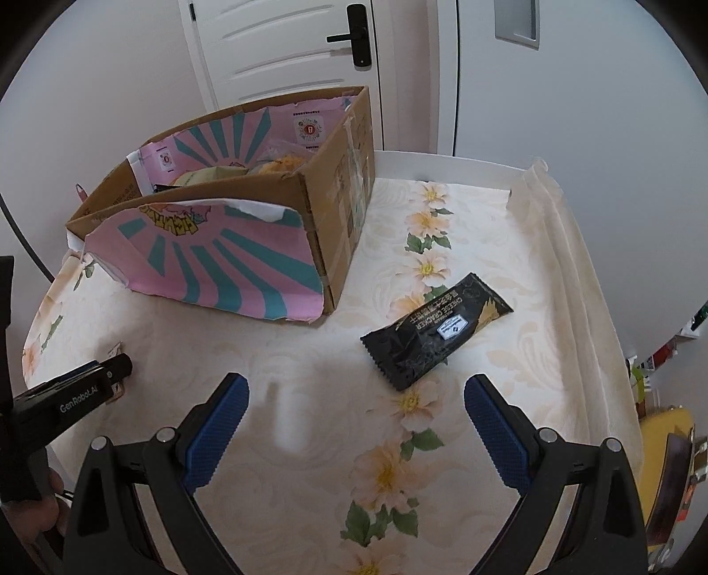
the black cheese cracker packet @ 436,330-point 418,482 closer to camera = point 418,482
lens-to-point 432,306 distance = 6.4 inches
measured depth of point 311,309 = 6.3 inches
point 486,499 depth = 3.9 inches
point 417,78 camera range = 27.8 inches
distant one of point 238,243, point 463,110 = point 463,110
